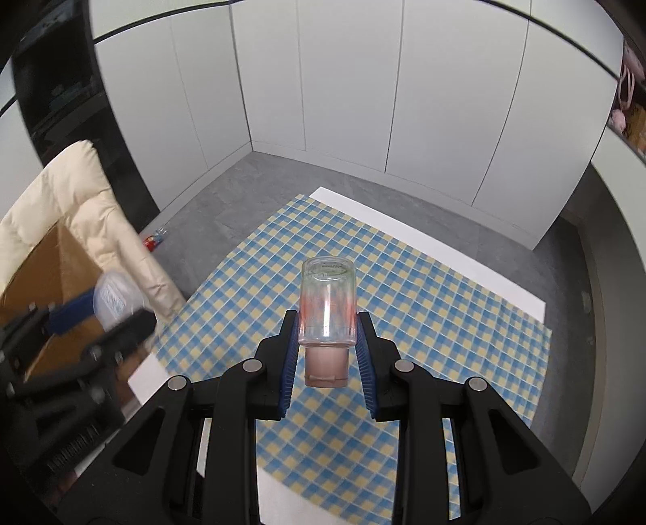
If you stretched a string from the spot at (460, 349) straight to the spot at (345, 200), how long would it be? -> ~35.3cm
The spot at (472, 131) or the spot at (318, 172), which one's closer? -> The spot at (472, 131)
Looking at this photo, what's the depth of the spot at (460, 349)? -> ~30.9cm
